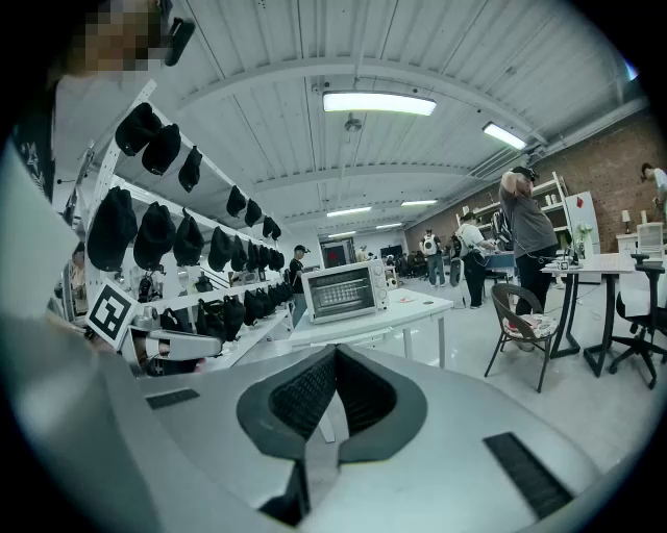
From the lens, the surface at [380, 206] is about 435.5 cm away.
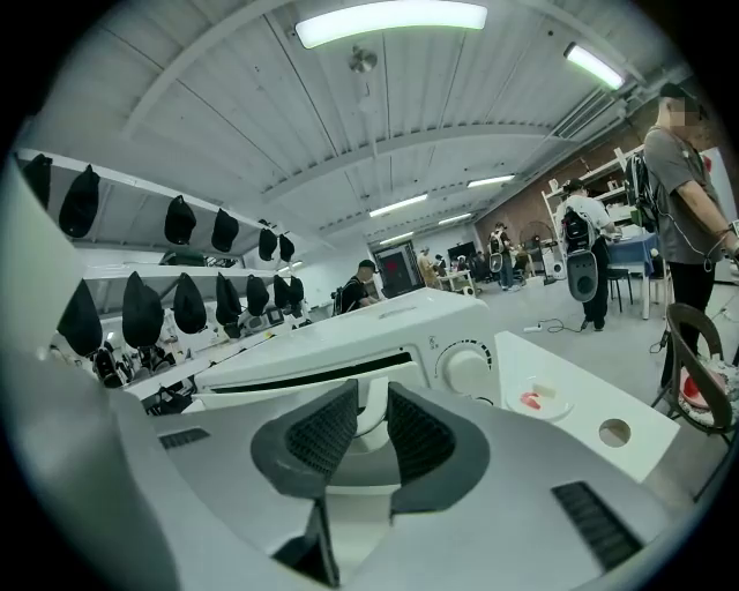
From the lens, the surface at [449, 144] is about 212.0 cm away.
